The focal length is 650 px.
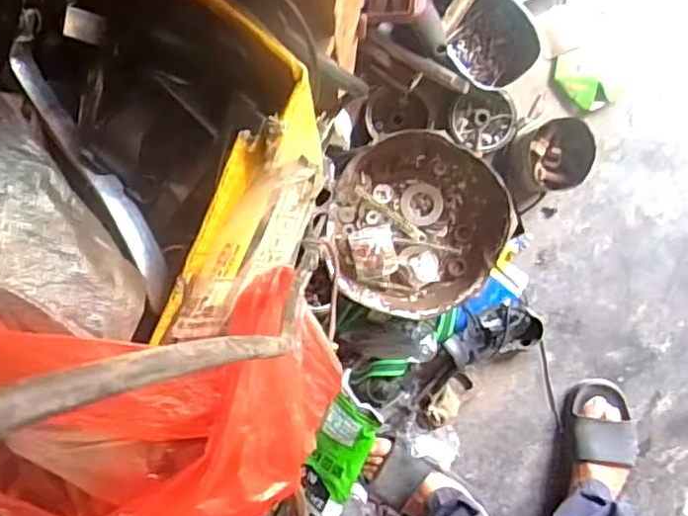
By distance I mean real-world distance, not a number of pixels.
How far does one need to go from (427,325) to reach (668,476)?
507 millimetres

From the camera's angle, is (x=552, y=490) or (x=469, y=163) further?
(x=552, y=490)

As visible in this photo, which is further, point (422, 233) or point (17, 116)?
point (422, 233)

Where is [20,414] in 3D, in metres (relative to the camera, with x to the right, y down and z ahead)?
(-0.033, 0.016, 0.066)

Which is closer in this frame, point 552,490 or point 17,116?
point 17,116

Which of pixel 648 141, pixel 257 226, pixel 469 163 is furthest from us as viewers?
pixel 648 141

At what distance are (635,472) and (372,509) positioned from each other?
0.454 meters

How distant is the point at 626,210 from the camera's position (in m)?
1.037

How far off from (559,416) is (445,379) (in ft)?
0.697

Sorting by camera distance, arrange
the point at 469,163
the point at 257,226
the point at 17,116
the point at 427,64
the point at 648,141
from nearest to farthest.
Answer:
the point at 17,116 < the point at 257,226 < the point at 427,64 < the point at 469,163 < the point at 648,141

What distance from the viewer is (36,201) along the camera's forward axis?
0.907 feet

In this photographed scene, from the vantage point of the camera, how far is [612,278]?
3.483 ft

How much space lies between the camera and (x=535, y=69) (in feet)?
3.308

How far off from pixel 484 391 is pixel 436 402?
0.097 m

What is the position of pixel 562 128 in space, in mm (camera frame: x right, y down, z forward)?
(318, -189, 933)

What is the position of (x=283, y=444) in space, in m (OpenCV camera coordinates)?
(-0.032, 0.098, 0.339)

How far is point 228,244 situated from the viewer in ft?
1.027

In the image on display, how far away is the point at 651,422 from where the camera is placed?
1.100 meters

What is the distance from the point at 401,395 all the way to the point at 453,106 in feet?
1.548

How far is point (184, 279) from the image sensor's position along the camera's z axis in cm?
29.9

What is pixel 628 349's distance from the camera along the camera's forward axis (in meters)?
1.070

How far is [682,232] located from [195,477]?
98.6cm

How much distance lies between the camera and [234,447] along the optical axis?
30.2 cm
